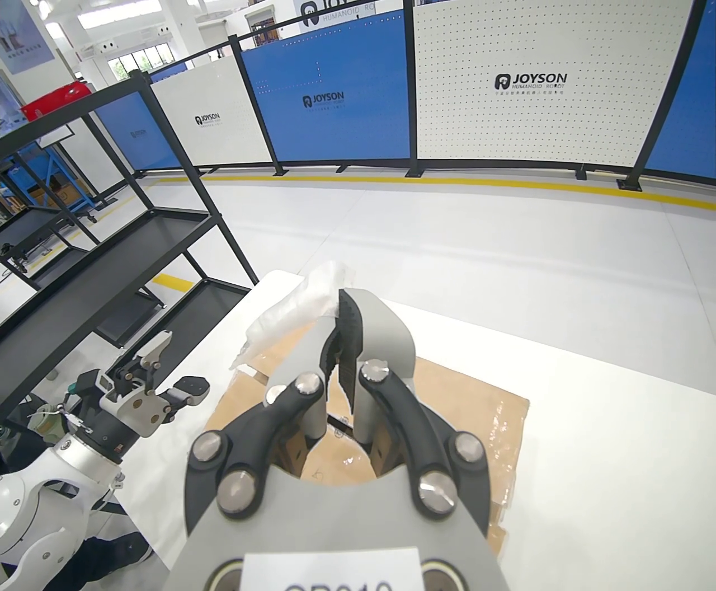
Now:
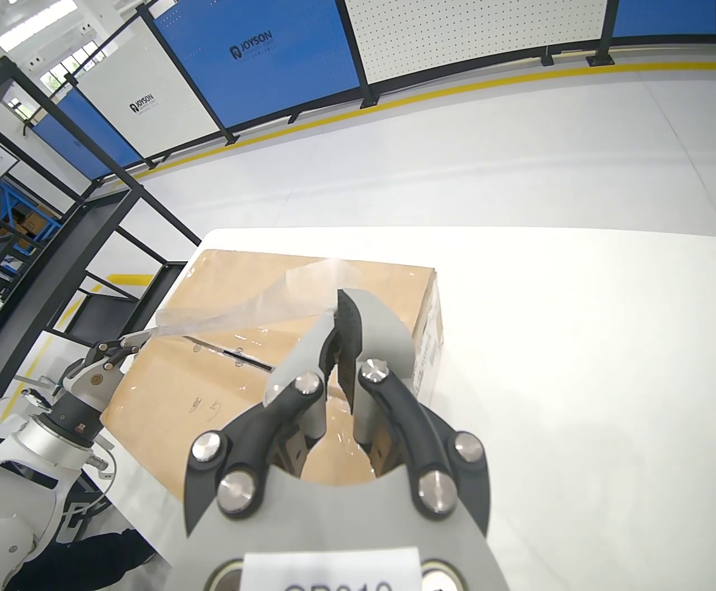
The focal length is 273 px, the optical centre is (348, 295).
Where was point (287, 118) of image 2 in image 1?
[336, 168]
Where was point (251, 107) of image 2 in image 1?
[307, 149]
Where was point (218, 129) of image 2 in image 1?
[271, 159]
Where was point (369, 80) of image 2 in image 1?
[419, 156]
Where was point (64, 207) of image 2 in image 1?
[101, 186]
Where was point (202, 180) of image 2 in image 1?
[244, 201]
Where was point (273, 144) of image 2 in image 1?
[319, 186]
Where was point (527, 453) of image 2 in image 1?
[561, 569]
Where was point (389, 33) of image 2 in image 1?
[447, 121]
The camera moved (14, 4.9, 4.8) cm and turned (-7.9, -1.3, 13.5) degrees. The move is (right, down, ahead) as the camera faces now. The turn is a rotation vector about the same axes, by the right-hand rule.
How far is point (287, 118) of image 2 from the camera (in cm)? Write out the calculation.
In image 1: (336, 168)
Lens distortion: small
Without the rotation = (336, 168) rotated by (7.9, 1.3, -13.5) degrees = (305, 126)
Parallax in x = 305 - 287 = 18 px
Pixels from centre = 305 - 348 = -43 px
Depth = (focal length * move right - pixels from centre * move ahead) / parallax = (273 * 14 - (-43) * 4.8) / 18 = (3822 - (-206.4)) / 18 = 4028.4 / 18 = 223.8 cm
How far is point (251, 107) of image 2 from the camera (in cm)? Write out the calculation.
In image 1: (307, 149)
Lens distortion: too large to triangulate
Estimated depth ~ 216.3 cm
